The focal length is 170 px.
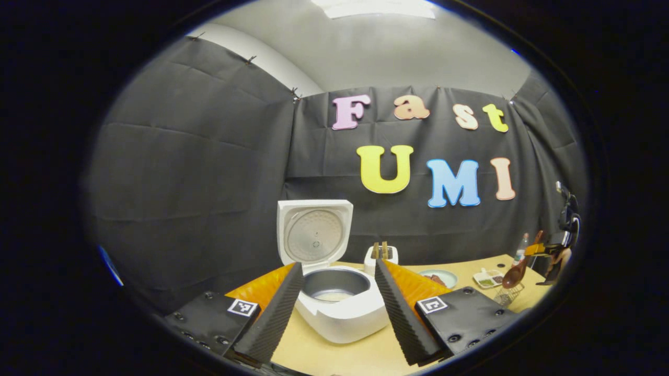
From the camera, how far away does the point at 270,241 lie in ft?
3.345

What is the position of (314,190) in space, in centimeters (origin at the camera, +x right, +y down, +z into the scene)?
(-14.0, -0.8, 111.3)

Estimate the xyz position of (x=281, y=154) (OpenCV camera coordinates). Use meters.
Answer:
(-0.409, -0.320, 1.194)

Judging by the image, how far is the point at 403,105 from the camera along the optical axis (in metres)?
0.988

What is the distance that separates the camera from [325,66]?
2.036m

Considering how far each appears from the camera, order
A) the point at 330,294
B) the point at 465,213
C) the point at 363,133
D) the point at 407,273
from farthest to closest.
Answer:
the point at 363,133 → the point at 465,213 → the point at 330,294 → the point at 407,273

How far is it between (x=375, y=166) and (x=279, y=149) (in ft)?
2.341

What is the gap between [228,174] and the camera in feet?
2.528

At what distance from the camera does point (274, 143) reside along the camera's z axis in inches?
44.18

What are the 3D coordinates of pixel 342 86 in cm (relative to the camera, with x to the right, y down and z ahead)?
(12.5, -219.0, 252.0)

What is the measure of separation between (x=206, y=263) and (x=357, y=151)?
1.169 meters

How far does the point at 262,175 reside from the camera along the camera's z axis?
3.315ft

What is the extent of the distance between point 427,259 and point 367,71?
2891 mm

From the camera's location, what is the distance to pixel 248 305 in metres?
0.061

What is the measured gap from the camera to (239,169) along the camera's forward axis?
844 millimetres

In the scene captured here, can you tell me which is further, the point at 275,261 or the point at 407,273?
the point at 275,261

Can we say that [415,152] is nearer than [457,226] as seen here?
No

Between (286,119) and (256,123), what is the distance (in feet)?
1.187

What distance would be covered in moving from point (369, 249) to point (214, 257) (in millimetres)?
792

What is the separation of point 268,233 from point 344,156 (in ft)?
2.534

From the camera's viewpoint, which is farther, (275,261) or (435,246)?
(275,261)

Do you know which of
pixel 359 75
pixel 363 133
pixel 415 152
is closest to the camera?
pixel 415 152

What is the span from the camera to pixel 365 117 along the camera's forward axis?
3.564 feet
